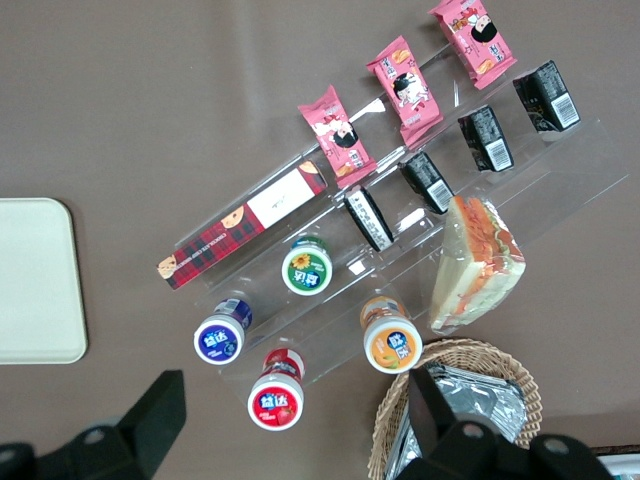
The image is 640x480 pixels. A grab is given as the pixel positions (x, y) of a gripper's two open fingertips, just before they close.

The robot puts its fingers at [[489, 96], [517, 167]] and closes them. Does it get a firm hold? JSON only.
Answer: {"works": false, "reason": "slips"}

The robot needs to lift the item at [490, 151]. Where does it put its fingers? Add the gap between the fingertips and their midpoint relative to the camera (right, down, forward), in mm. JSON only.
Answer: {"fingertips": [[472, 103], [499, 175]], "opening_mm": 89, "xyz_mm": [189, -118, 448]}

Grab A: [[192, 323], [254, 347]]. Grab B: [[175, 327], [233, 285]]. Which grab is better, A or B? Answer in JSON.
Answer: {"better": "A", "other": "slips"}

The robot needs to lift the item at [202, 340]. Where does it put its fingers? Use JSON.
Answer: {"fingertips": [[197, 315], [251, 349]]}

